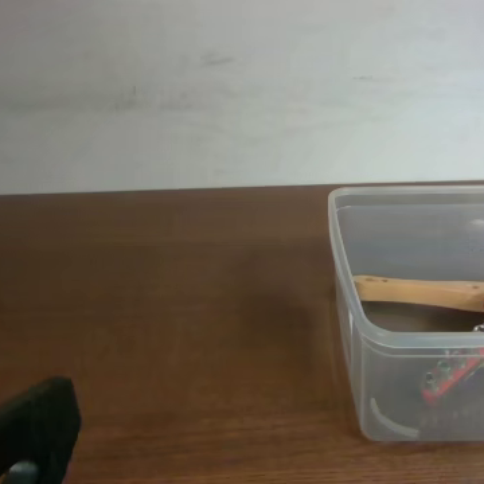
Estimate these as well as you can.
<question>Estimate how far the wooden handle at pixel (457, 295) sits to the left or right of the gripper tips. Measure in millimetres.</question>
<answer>142 mm to the right</answer>
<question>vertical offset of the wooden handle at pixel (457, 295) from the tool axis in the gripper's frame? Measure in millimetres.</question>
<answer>125 mm down</answer>
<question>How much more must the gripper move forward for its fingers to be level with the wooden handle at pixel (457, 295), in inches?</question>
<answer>Around 9.2 in</answer>
